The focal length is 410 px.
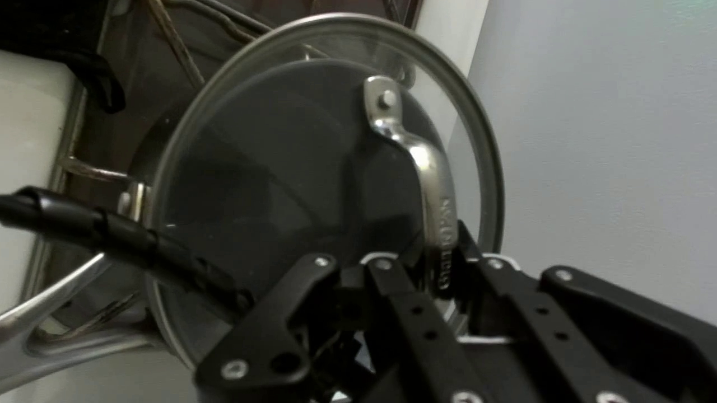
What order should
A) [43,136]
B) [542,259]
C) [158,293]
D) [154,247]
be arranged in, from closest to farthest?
[154,247]
[158,293]
[43,136]
[542,259]

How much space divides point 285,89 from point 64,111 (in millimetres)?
153

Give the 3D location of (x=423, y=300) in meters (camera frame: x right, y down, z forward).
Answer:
(0.015, 0.024, 0.101)

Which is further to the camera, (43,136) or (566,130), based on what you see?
(566,130)

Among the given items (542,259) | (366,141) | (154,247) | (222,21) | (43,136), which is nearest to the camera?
(154,247)

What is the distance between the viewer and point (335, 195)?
0.536 feet

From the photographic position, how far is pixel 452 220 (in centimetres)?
13.4

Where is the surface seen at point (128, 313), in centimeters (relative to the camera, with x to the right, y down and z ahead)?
(-12.8, 6.0, 22.6)

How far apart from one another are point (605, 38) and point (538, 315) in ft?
1.046

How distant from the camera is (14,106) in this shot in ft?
0.684

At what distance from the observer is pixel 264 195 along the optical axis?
15.3cm

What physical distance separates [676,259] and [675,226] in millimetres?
22

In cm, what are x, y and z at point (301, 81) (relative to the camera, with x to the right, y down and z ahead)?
(-2.1, -4.4, 14.7)

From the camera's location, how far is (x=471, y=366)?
7.6 centimetres

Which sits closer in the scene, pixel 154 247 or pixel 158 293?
pixel 154 247

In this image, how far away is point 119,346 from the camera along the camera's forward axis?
0.153 meters

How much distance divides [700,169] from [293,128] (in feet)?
0.895

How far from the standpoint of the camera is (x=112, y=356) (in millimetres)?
258

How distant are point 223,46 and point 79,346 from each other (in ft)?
0.683

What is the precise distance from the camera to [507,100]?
14.83 inches

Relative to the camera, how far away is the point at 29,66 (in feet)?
0.685

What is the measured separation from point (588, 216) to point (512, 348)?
260 mm

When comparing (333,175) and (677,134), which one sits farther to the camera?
(677,134)
